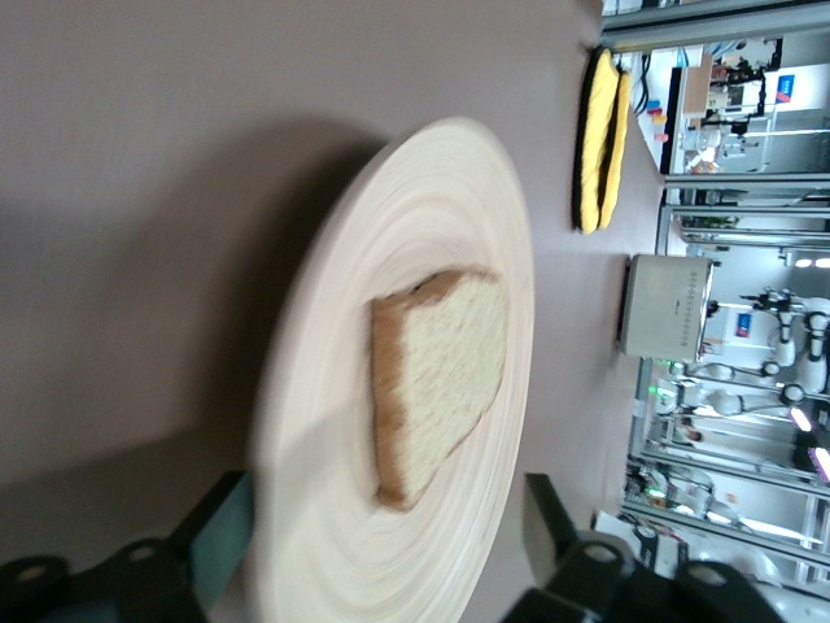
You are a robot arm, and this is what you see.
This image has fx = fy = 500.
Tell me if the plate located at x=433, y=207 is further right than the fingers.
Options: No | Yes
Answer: Yes
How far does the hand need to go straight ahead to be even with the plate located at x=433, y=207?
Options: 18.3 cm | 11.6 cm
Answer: 11.6 cm
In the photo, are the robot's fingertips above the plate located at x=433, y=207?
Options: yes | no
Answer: no
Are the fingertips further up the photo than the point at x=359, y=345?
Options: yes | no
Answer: no
